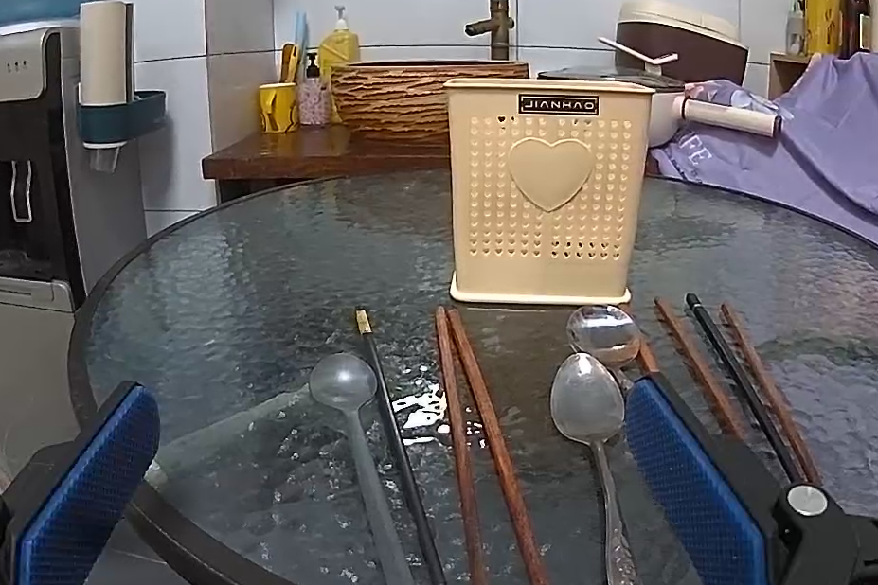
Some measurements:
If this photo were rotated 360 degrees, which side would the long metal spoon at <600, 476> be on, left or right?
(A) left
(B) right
B
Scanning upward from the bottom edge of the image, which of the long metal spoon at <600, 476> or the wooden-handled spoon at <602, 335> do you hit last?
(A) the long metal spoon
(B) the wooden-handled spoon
B
